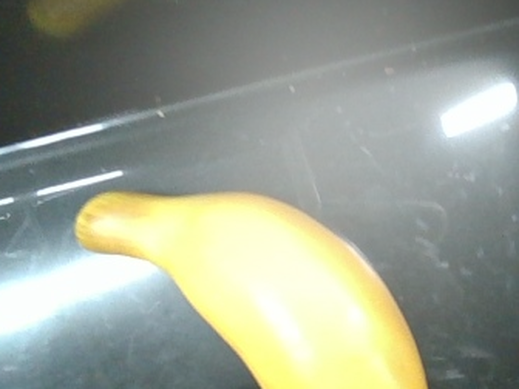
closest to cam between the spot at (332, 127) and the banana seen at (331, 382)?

The banana seen at (331, 382) is closer to the camera.

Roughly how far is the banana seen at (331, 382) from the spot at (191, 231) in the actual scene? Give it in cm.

I'd say 4.9 centimeters.

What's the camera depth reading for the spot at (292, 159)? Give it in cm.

It's 17.0 centimeters away.

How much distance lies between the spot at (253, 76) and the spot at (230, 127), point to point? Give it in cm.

It comes to 1.6 centimeters.

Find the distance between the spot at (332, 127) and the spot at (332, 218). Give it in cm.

My estimate is 2.5 centimeters.

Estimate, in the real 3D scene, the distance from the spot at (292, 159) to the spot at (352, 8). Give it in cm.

Best guess: 4.7 centimeters.

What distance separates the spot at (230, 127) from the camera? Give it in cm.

Estimated at 17.3 centimeters.

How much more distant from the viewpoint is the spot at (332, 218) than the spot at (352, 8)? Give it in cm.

About 2.8 centimeters further away.

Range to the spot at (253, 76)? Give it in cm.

Depth: 16.8 centimeters.

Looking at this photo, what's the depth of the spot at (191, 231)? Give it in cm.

14.6 centimeters, roughly.

